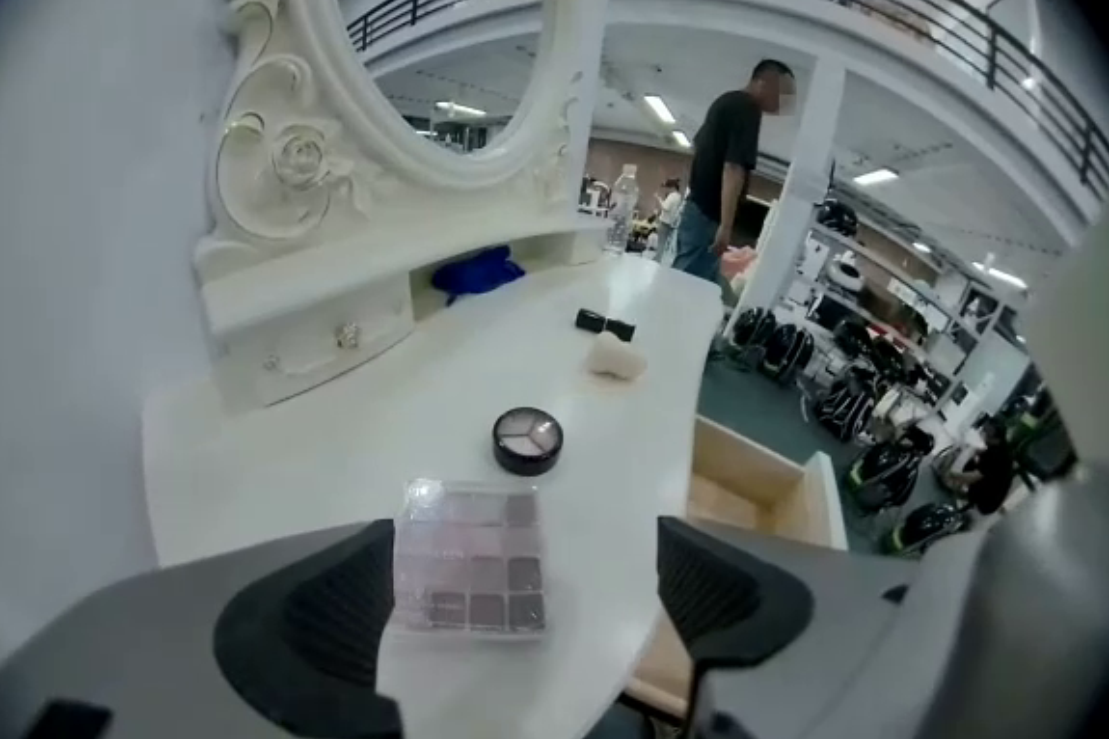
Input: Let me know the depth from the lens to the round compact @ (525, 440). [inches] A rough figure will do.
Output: Approximately 8 in.
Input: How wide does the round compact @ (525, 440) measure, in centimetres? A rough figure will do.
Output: 5 cm
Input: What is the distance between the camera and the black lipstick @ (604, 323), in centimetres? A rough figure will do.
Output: Somewhere near 35 cm.
